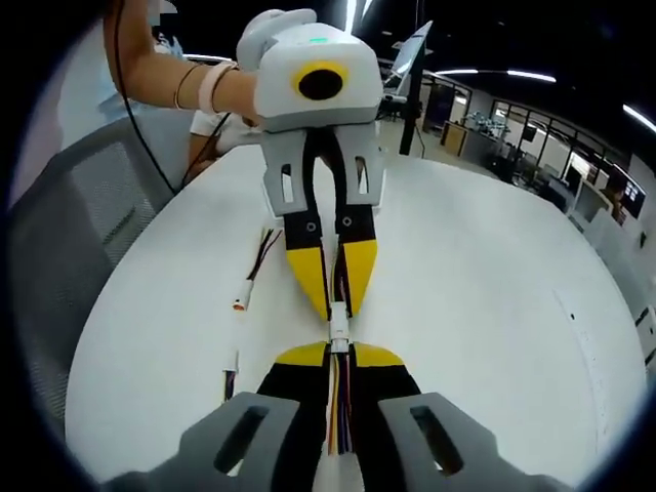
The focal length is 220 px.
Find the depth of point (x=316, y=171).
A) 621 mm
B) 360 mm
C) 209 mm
B

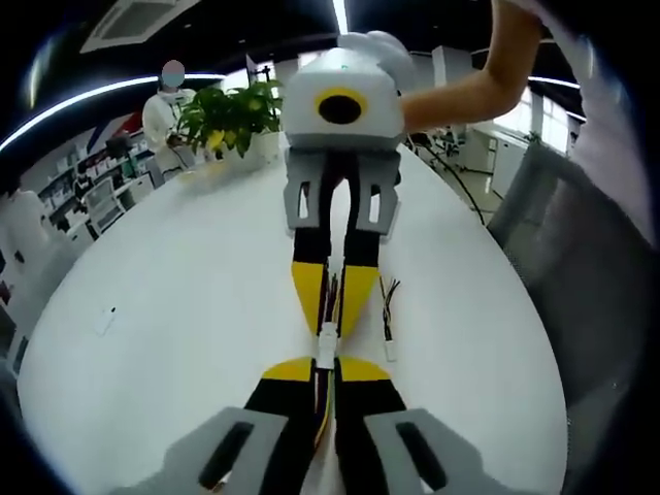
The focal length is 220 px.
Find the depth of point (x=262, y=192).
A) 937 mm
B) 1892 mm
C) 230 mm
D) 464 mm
D

